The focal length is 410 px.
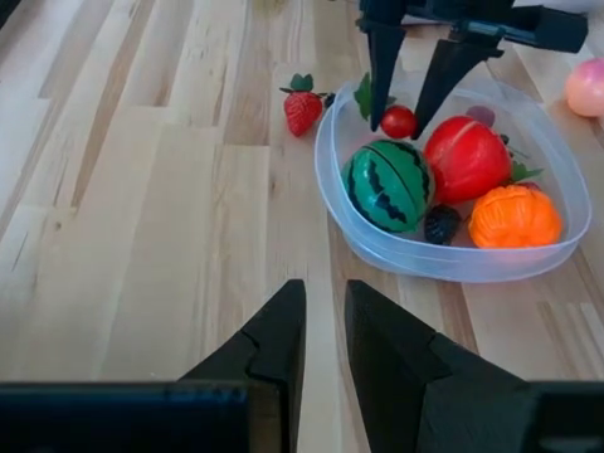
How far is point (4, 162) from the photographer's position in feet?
1.00

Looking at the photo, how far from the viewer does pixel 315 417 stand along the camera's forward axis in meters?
0.22

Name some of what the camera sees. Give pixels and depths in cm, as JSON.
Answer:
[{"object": "tub", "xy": [443, 257], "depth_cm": 24.9}]

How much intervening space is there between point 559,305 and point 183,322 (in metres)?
0.24

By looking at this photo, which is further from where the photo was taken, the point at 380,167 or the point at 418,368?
the point at 380,167

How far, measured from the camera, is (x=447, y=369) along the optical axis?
0.06m

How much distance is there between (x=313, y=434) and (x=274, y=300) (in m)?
0.16

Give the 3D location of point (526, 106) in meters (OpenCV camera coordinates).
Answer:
(0.179, -0.096, 0.327)

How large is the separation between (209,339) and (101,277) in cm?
8.3

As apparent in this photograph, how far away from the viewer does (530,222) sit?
23.9 cm

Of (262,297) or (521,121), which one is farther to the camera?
(521,121)

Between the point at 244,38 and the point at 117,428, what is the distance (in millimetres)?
444

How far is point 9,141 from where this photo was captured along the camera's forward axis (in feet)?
1.04

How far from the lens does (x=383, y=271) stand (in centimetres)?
27.5

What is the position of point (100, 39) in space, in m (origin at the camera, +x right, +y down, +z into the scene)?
(-0.203, -0.188, 0.405)

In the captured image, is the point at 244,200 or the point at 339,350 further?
the point at 244,200

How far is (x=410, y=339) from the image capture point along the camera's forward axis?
72 millimetres

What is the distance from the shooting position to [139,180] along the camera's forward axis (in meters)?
0.30
